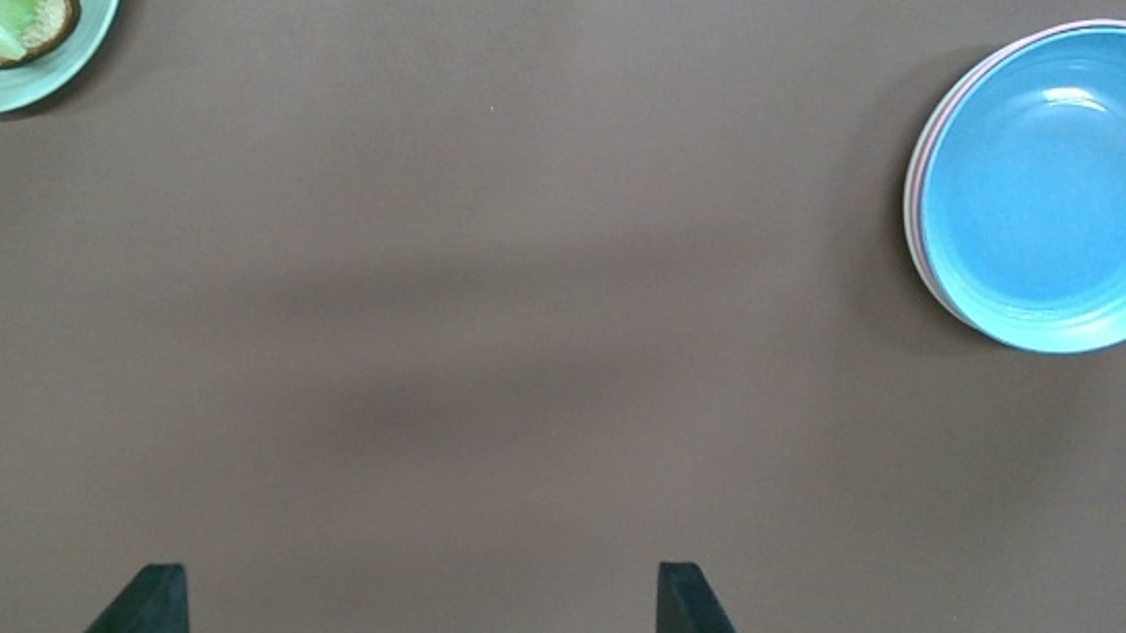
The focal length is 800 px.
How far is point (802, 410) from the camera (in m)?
0.542
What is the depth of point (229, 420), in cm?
53.2
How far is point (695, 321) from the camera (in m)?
0.527
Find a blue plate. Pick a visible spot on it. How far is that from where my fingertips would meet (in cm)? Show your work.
Where the fingertips would meet: at (424, 581), depth ≈ 16.4 cm
Blue plate: at (1024, 188), depth ≈ 51.0 cm
Forward = object depth − fingertip depth = 51.0 − 16.4 = 34.6 cm
Right of the fingertips ≈ 36.6 cm
Down from the fingertips ≈ -12.2 cm
Straight-line distance = √(forward² + right² + down²) = √(34.6² + 36.6² + (-12.2)²) = 51.8 cm
